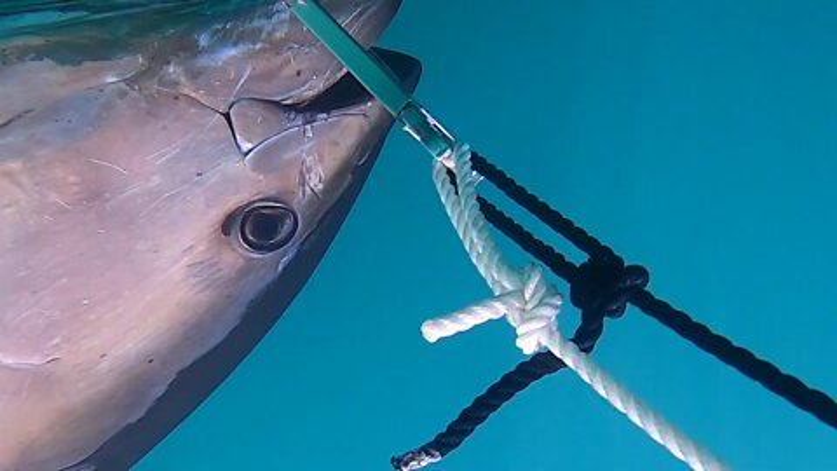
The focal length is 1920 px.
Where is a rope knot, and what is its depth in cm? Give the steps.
Pixel: (536, 311)
Endpoints: (530, 353), (539, 267)
Size in pixels = √((539 - 530)² + (353 - 267)²) = 86 px
Real size ≈ 4.8 cm
Distance from the camera = focal length · real size / size in pixels = 1920 · 4.8 / 86 = 107.2 cm
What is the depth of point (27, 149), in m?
1.217
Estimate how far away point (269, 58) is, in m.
1.226
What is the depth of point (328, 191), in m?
1.283
